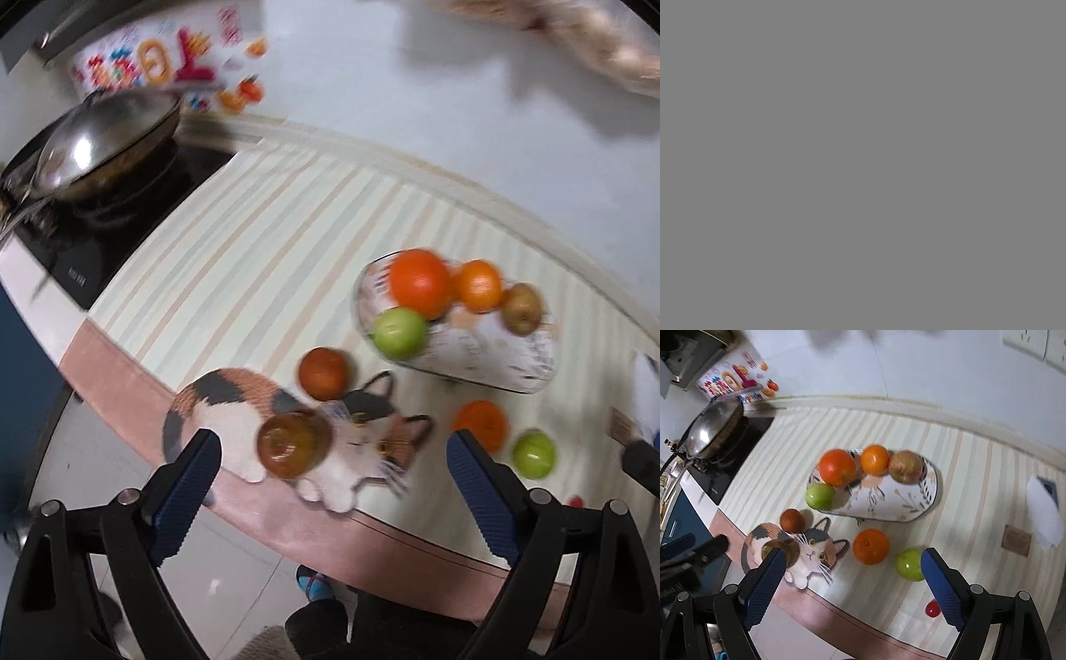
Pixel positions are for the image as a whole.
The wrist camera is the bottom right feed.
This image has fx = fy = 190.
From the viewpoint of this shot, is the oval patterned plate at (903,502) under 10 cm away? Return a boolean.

false

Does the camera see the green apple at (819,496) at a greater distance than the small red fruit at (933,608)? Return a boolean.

true

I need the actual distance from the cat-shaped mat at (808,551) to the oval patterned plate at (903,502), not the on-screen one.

approx. 21.6 cm

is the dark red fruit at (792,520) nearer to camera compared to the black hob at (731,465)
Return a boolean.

true

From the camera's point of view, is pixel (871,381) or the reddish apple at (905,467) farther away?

pixel (871,381)

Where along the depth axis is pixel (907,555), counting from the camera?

approx. 27.9 cm

